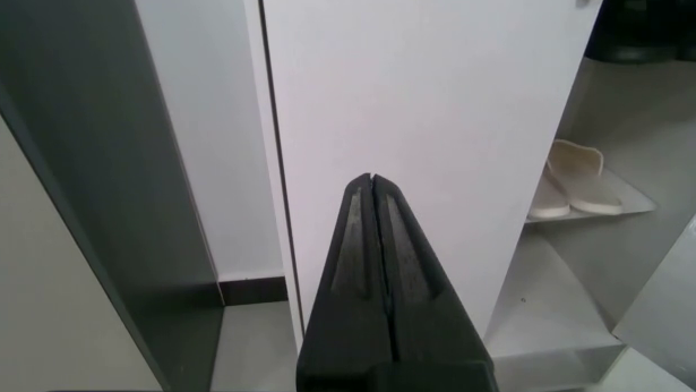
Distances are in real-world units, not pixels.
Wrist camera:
Q: If I drew a straight line from point (560, 209) to point (196, 332), how long would it be?
A: The distance is about 21.8 inches.
Q: closest to cam between point (560, 209) and the closed door near (435, 96)?
A: The closer one is the closed door near (435, 96).
Q: Please report the distance between the lens and point (48, 94).
A: Roughly 11.3 inches from the viewpoint.
Q: How far off is point (196, 332) from whoever took this picture?
A: 22.7 inches or so.
Q: Along the camera's viewing axis, how much farther is point (531, 261) than point (76, 269)?
A: Around 12.6 inches deeper.
